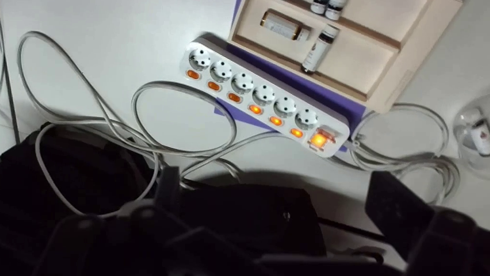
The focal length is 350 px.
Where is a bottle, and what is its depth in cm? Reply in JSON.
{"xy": [315, 56], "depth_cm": 56.6}
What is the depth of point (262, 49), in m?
0.601
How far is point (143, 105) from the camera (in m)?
0.730
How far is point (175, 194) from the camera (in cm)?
13.5
